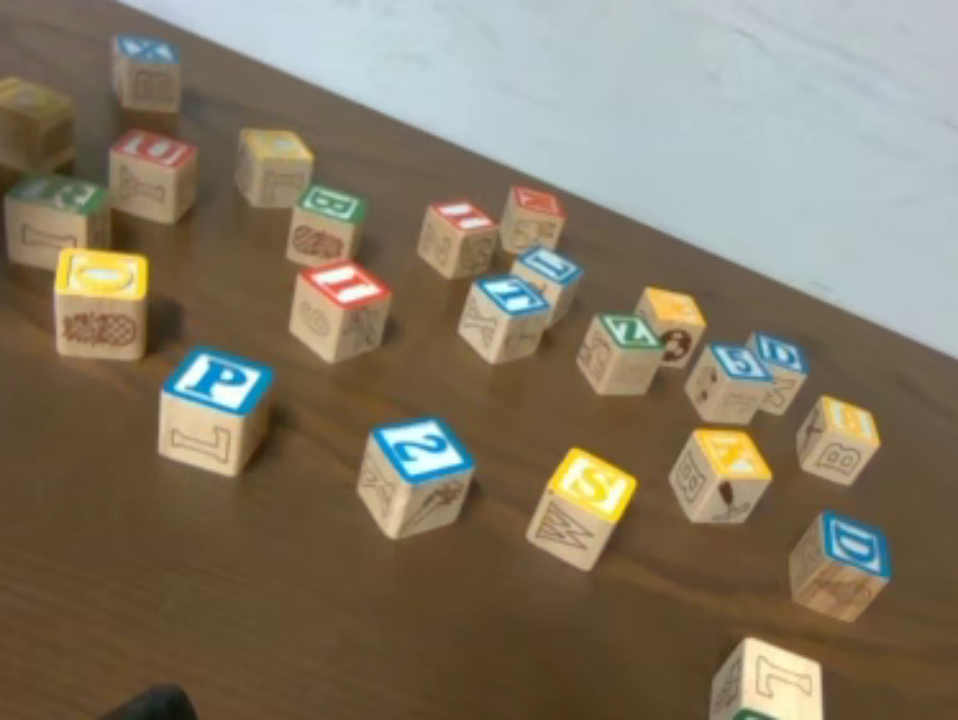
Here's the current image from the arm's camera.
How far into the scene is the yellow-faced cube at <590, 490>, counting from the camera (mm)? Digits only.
319

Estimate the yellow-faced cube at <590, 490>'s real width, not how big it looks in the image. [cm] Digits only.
2.8

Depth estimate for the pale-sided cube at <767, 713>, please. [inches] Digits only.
10.6

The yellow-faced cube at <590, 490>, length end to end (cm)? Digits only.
4.2

